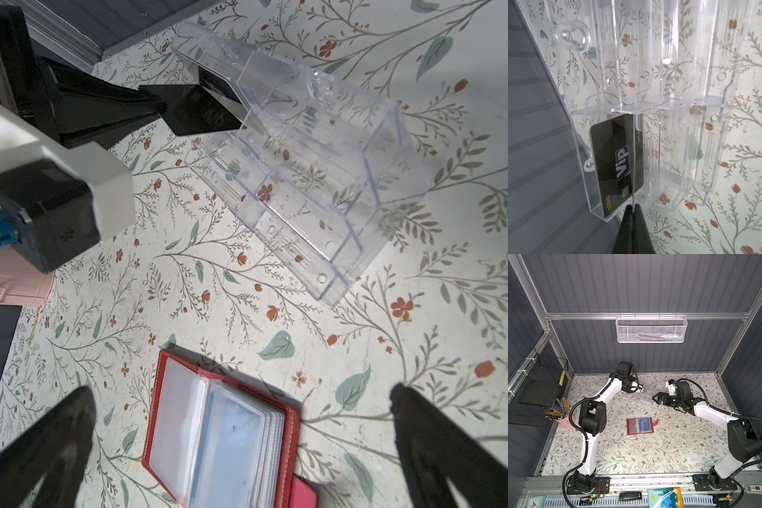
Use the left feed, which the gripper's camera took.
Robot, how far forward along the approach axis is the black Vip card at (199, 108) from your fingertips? About 16.8 centimetres.
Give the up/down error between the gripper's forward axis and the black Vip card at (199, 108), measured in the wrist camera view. 6.6 centimetres up.
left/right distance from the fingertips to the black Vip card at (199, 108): 3.7 centimetres left.
